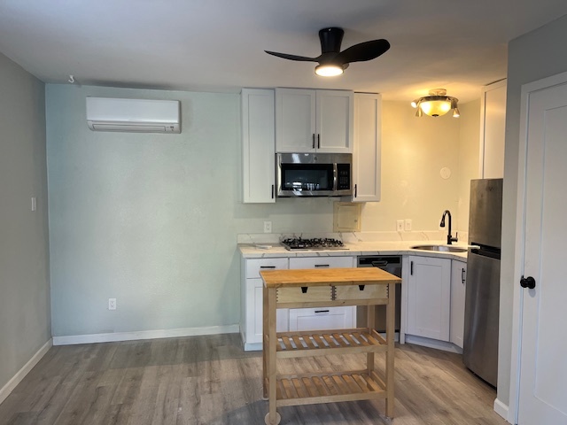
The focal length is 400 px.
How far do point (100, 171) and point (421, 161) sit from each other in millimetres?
3297

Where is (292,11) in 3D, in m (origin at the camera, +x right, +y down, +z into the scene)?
(0.05, -1.08, 2.16)

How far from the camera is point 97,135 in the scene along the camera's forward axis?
374cm

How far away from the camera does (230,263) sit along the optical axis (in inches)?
160

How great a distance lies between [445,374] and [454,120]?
2698mm

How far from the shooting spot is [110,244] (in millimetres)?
3816

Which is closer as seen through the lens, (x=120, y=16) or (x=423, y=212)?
(x=120, y=16)

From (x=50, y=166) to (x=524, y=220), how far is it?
3820 mm

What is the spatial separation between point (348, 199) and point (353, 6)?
2.20 meters

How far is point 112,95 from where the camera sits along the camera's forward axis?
12.3 feet

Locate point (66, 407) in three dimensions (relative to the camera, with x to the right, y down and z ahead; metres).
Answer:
(-1.45, 1.30, 2.68)

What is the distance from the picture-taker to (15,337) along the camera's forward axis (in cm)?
299

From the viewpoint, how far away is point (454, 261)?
3514 mm

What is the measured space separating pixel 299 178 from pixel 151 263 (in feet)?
5.45

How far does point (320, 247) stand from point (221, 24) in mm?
2171

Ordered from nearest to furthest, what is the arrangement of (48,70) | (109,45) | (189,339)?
(109,45) → (48,70) → (189,339)

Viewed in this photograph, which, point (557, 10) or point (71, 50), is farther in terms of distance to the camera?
point (71, 50)

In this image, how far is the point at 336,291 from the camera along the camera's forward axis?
2445mm

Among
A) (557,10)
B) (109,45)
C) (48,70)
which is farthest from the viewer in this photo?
(48,70)

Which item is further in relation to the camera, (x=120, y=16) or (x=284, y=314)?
(x=284, y=314)

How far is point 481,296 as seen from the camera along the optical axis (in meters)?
3.05

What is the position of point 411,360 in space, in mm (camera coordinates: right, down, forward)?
(1095, 1269, 3443)

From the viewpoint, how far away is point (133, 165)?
383cm
